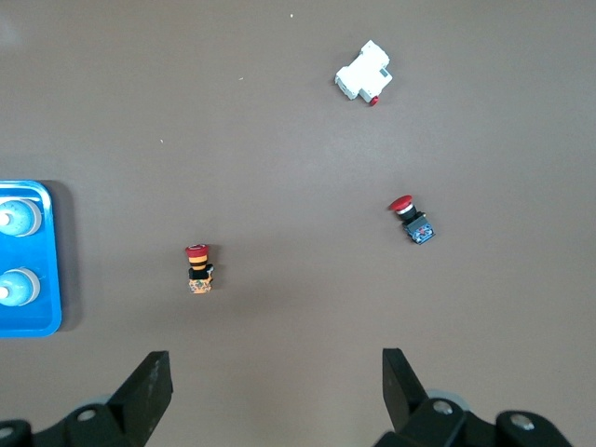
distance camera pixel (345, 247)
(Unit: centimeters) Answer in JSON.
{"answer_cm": 61}

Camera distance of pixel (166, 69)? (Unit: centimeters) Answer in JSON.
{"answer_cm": 59}

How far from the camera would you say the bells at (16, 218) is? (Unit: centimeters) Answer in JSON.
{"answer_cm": 58}

